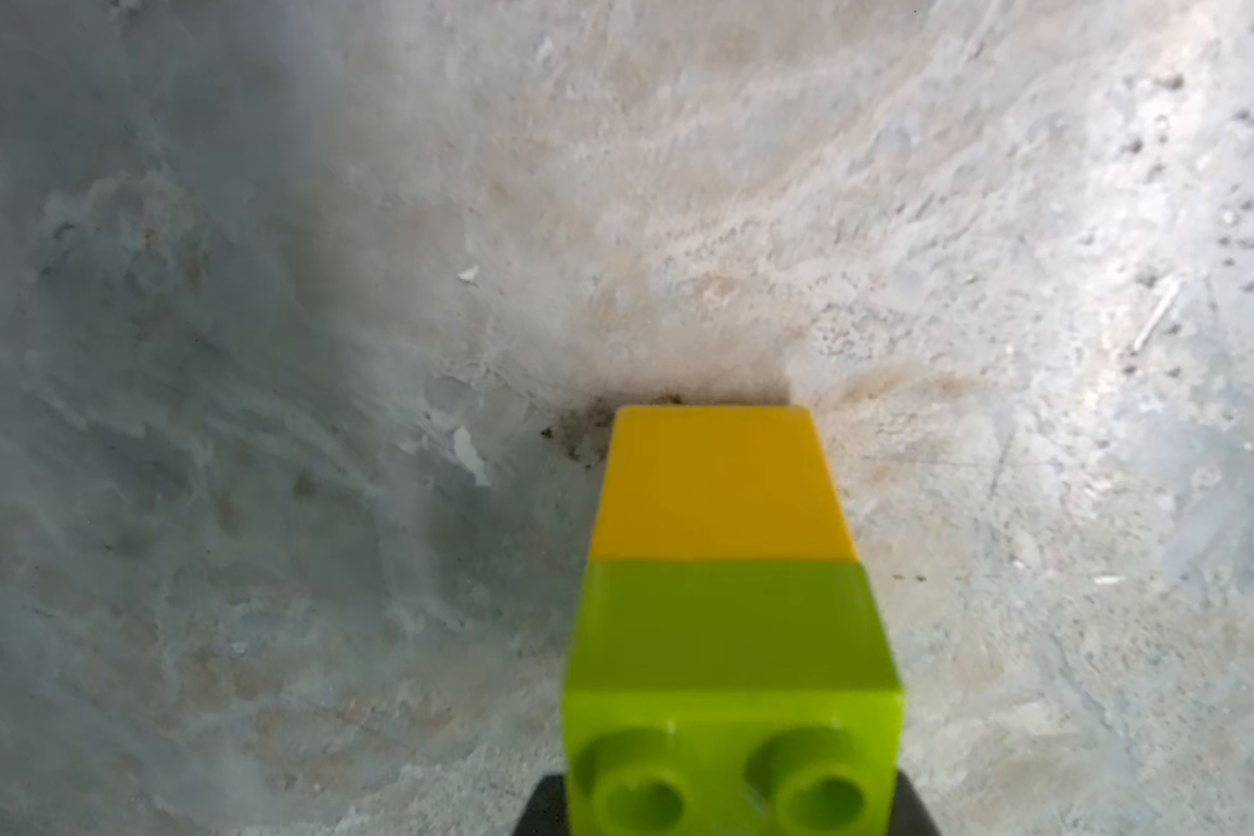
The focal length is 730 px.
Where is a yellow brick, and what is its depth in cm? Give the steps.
Position in the image: (716, 477)
Edge pixels: (603, 484), (833, 482)
Apparent size = sqrt((833 - 603)^2 + (484 - 482)^2) = 230 px
Physical size ≈ 3.1 cm
Depth = focal length * physical size / apparent size = 730 * 3.1 / 230 = 9.8 cm
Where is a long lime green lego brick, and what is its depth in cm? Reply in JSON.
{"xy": [731, 809], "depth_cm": 7.0}
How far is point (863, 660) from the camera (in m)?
0.070
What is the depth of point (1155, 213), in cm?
10.7
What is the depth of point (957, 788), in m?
0.158
